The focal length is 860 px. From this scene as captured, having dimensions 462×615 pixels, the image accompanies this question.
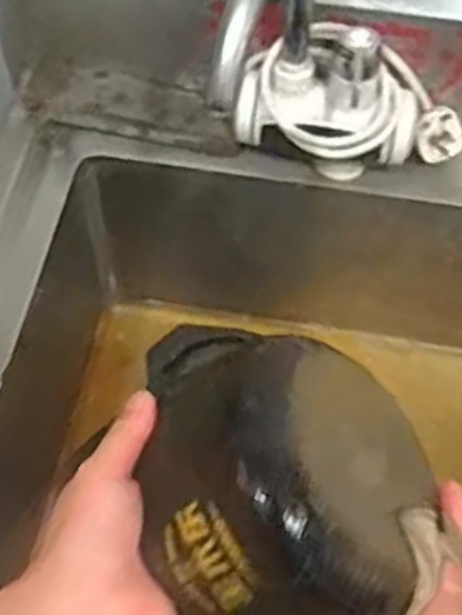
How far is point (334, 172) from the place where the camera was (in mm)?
808

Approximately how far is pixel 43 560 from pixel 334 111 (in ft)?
1.64

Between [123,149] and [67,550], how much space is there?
537mm

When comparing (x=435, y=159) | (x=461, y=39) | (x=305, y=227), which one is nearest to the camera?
(x=461, y=39)

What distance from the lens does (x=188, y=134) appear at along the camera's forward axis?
0.82 m

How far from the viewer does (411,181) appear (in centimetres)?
82.5

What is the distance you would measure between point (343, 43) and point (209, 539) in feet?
1.54

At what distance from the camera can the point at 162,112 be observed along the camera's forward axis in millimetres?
818

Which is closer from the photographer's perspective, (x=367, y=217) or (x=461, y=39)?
(x=461, y=39)

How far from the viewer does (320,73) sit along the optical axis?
2.461ft

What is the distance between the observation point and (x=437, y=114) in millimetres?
785

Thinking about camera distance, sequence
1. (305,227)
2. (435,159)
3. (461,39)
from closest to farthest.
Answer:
(461,39) < (435,159) < (305,227)

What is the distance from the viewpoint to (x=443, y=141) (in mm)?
794

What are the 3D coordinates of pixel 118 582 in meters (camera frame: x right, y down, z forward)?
(-0.047, 0.113, 0.360)

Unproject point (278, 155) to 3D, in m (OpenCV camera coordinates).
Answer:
(0.045, -0.145, 0.821)

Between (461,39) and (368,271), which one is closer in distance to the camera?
(461,39)

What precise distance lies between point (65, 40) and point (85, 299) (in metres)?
0.28

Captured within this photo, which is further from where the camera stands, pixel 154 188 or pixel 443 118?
pixel 154 188

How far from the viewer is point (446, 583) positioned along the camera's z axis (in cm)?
41.4

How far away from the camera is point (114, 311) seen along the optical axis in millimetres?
1042

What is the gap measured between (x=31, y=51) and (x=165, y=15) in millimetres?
139

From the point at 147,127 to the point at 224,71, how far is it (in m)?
0.30

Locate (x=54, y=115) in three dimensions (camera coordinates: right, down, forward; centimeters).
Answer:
(-16.9, -18.5, 82.3)
